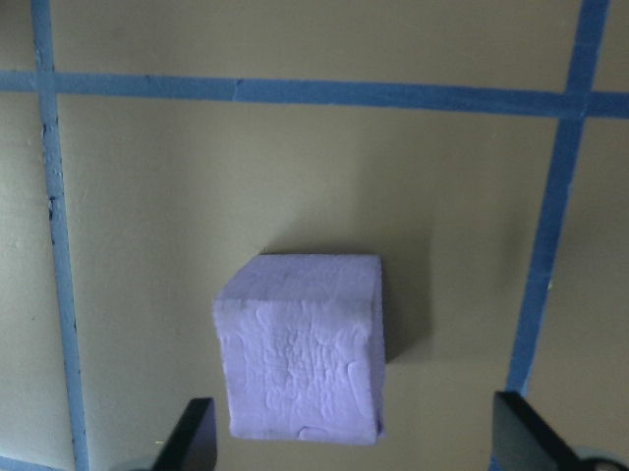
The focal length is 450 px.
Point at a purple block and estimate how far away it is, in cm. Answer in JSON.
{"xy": [301, 348], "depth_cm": 18.3}
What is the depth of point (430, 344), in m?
0.245
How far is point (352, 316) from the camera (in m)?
0.177
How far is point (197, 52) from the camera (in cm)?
23.2
